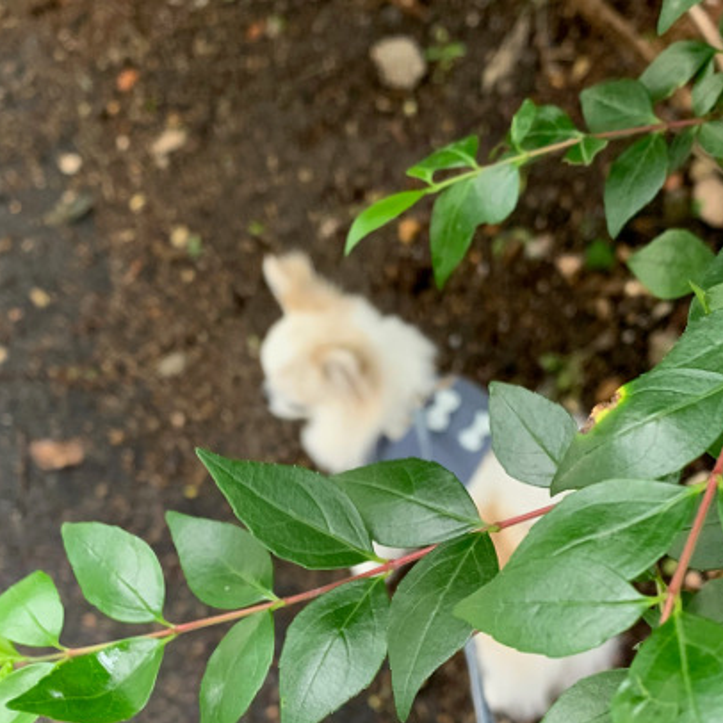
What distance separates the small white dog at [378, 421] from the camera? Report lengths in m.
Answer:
About 1.046 metres
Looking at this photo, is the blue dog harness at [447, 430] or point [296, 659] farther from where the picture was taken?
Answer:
The blue dog harness at [447, 430]
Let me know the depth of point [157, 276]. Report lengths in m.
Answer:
About 1.163 metres
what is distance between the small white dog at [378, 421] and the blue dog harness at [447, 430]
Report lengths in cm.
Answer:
About 5.2 centimetres
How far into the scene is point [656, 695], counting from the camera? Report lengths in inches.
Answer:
About 14.1 inches
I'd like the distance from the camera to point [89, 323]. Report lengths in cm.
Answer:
About 117.6 centimetres
